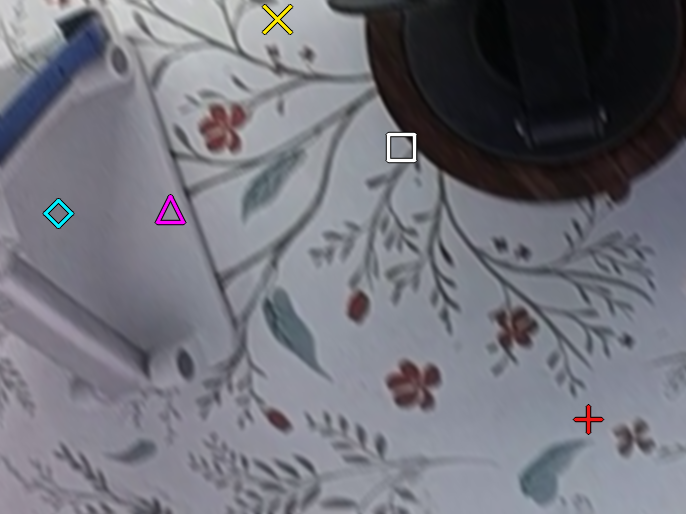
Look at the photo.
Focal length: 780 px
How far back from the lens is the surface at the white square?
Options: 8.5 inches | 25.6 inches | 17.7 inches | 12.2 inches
8.5 inches
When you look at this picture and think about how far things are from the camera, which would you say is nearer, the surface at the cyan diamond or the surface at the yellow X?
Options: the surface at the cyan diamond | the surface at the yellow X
the surface at the yellow X
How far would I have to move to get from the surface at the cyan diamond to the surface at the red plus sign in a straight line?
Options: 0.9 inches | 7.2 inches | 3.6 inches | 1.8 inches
7.2 inches
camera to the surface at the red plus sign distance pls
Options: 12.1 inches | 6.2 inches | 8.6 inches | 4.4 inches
8.6 inches
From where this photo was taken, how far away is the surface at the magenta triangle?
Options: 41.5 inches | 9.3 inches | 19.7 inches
9.3 inches
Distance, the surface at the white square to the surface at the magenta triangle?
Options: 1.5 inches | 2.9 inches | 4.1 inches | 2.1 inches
2.9 inches
